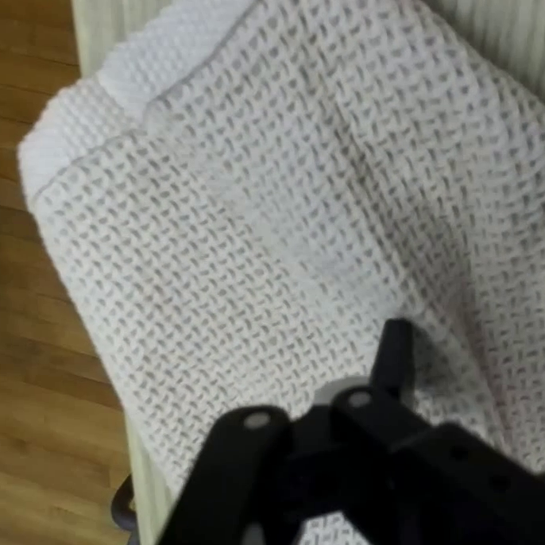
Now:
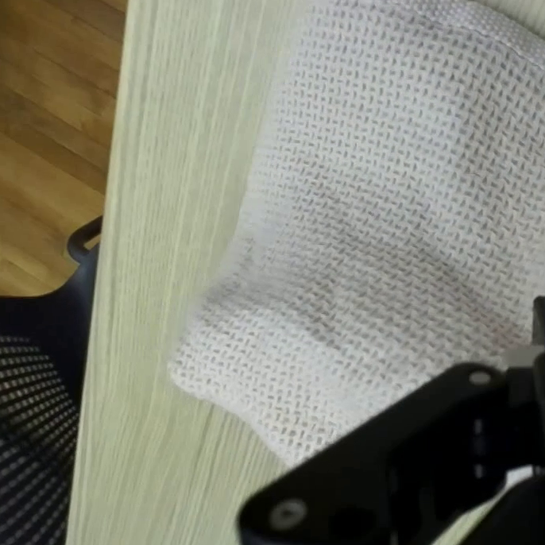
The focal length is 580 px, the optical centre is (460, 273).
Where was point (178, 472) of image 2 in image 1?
out of view
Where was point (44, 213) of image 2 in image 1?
[81, 449]
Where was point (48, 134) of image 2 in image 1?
[68, 370]
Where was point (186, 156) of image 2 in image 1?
hidden
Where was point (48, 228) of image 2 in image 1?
[88, 463]
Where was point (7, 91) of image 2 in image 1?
[18, 340]
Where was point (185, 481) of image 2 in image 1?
out of view
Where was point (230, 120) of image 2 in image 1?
hidden
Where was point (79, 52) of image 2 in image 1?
hidden
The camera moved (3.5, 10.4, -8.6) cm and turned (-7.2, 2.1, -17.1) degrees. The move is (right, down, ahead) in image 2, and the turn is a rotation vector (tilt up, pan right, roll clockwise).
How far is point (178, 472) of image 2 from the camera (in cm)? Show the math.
In image 1: out of view, so can't triangulate
Depth ~ 43.1 cm
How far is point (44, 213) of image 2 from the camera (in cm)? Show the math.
In image 1: (81, 449)
Lens distortion: small
Without the rotation = (81, 449) rotated by (7.2, -2.1, 17.1) degrees = (32, 255)
Parallax in y = 255 - 213 = 42 px
Pixels from centre = 255 - 273 = -18 px
Depth = (focal length * move down - pixels from centre * move ahead) / parallax = (580 * 10.4 - (-18) * (-8.6)) / 42 = (6032 - 154.8) / 42 = 5877.2 / 42 = 139.9 cm
